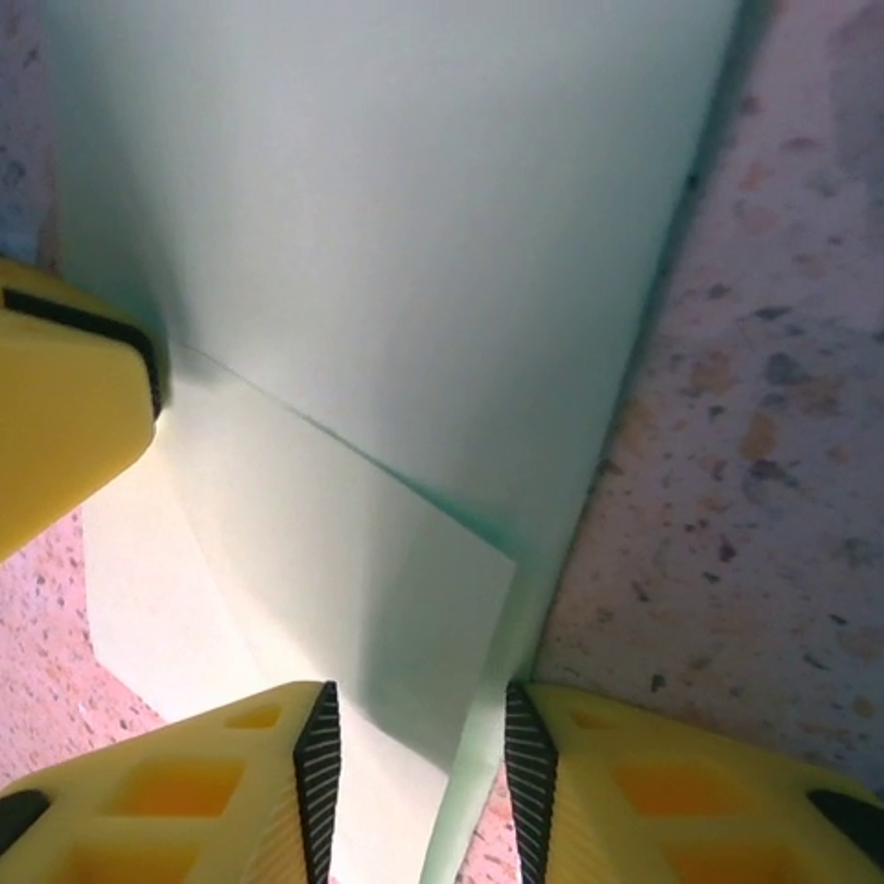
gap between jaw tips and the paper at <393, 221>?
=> 6.1 cm
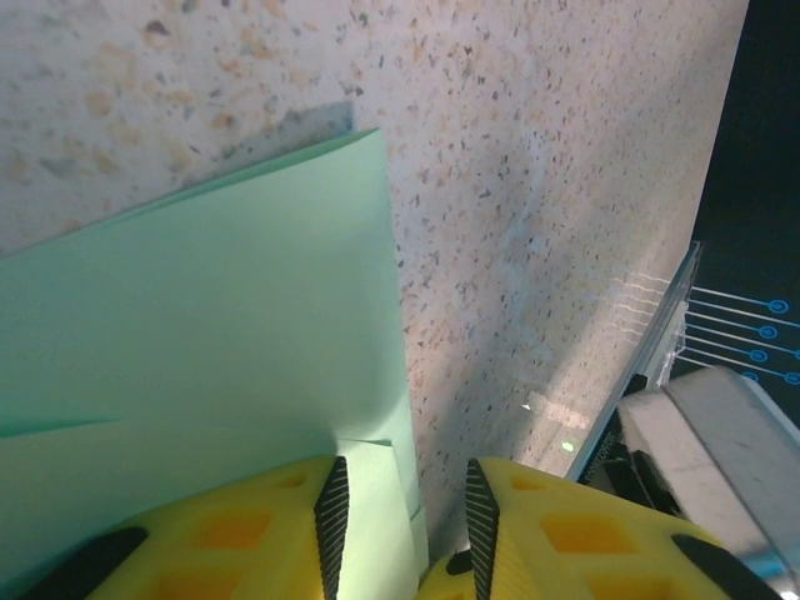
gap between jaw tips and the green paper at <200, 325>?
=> 5.0 cm
